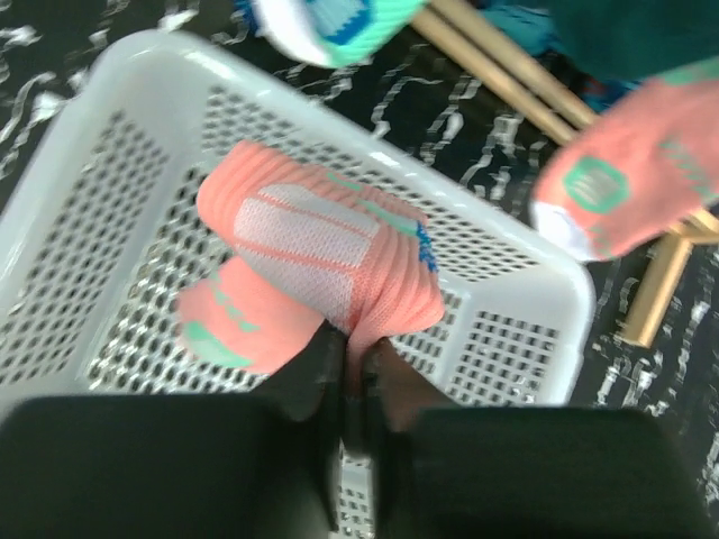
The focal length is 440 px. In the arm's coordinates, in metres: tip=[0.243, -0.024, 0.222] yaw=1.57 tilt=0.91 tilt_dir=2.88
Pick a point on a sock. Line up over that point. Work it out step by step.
Sock: at (326, 257)
Going straight down, the gripper lands at: (274, 297)
Gap right in the image ≈ -0.019 m (as if seen from straight overhead; perspective puts the point's pixel right of the landing spot)
Gap up in the image ≈ 0.023 m
Image right, in the arm's axes = (cos(yaw), sin(yaw)) = (cos(1.57), sin(1.57)) = (0.001, 1.000)
Image up, in the arm's axes = (-sin(yaw), cos(yaw)) = (-1.000, 0.001)
Move = gap right · image right + gap up · image up = -0.019 · (0.001, 1.000) + 0.023 · (-1.000, 0.001) = (-0.023, -0.019) m
Goal = tip + move = (0.243, -0.024) + (-0.023, -0.019) = (0.220, -0.043) m
Distance to move = √((-0.023)² + (-0.019)²) = 0.030 m
Lined up already (within 0.02 m)? 0.030 ≥ 0.02, so no
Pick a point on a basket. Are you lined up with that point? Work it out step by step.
Basket: at (506, 241)
Going straight down, the gripper lands at: (274, 297)
Gap right in the image ≈ 0.147 m
Gap up in the image ≈ 0.043 m
Image right, in the arm's axes = (cos(yaw), sin(yaw)) = (cos(1.57), sin(1.57)) = (0.001, 1.000)
Image up, in the arm's axes = (-sin(yaw), cos(yaw)) = (-1.000, 0.001)
Move = gap right · image right + gap up · image up = 0.147 · (0.001, 1.000) + 0.043 · (-1.000, 0.001) = (-0.043, 0.147) m
Goal = tip + move = (0.243, -0.024) + (-0.043, 0.147) = (0.200, 0.123) m
Distance to move = √((-0.043)² + 0.147²) = 0.153 m
Lined up (within 0.02 m)? 0.153 ≥ 0.02, so no
